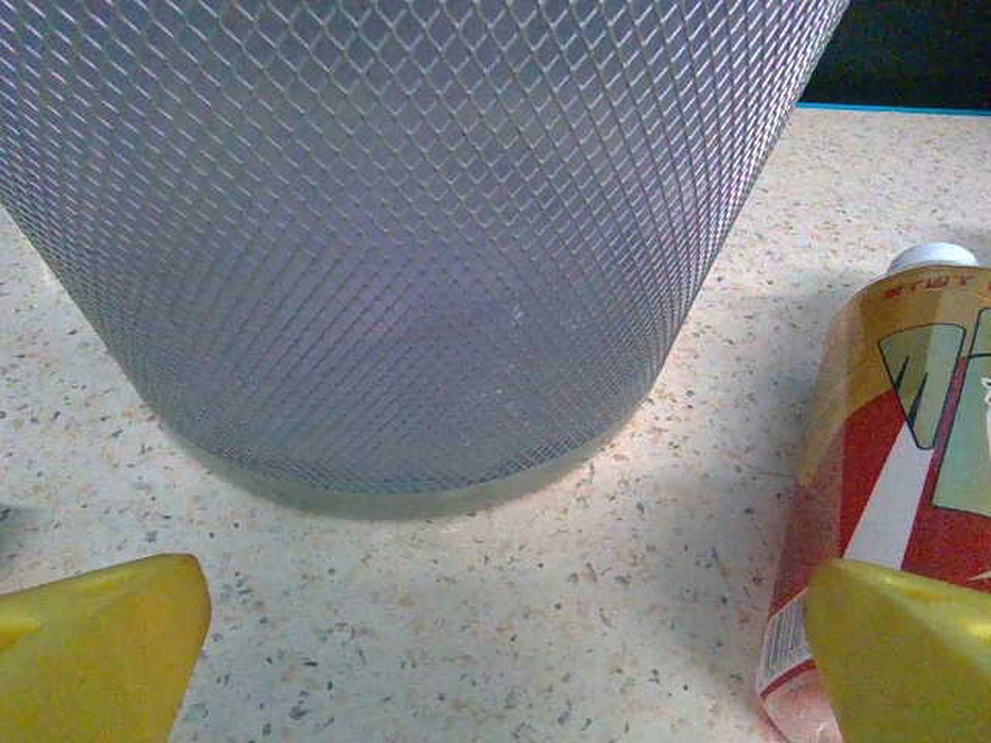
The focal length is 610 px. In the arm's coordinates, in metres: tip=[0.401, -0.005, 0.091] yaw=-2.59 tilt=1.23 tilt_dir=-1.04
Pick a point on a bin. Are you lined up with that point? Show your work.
Bin: at (418, 232)
Going straight down, the gripper lands at: (478, 722)
Gap right in the picture ≈ -0.017 m
Gap up in the picture ≈ 0.046 m
Picture right, in the arm's axes = (cos(yaw), sin(yaw)) = (cos(-2.59), sin(-2.59)) = (-0.852, -0.524)
Picture up, in the arm's axes = (-sin(yaw), cos(yaw)) = (0.524, -0.852)
Move = gap right × picture right + gap up × picture up = -0.017 × (-0.852, -0.524) + 0.046 × (0.524, -0.852) = (0.039, -0.030) m
New position = tip + move = (0.401, -0.005) + (0.039, -0.030) = (0.440, -0.035) m
Length of the move = √(0.039² + (-0.030)²) = 0.049 m
Lined up (within 0.02 m)? 0.049 ≥ 0.02, so no
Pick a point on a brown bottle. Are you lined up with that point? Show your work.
Brown bottle: at (898, 449)
Going straight down, the gripper lands at: (478, 722)
Gap right in the picture ≈ 0.095 m
Gap up in the picture ≈ 0.047 m
Picture right, in the arm's axes = (cos(yaw), sin(yaw)) = (cos(-2.59), sin(-2.59)) = (-0.852, -0.524)
Picture up, in the arm's axes = (-sin(yaw), cos(yaw)) = (0.524, -0.852)
Move = gap right × picture right + gap up × picture up = 0.095 × (-0.852, -0.524) + 0.047 × (0.524, -0.852) = (-0.056, -0.090) m
New position = tip + move = (0.401, -0.005) + (-0.056, -0.090) = (0.345, -0.095) m
Length of the move = √((-0.056)² + (-0.090)²) = 0.106 m
Lined up (within 0.02 m)? 0.106 ≥ 0.02, so no
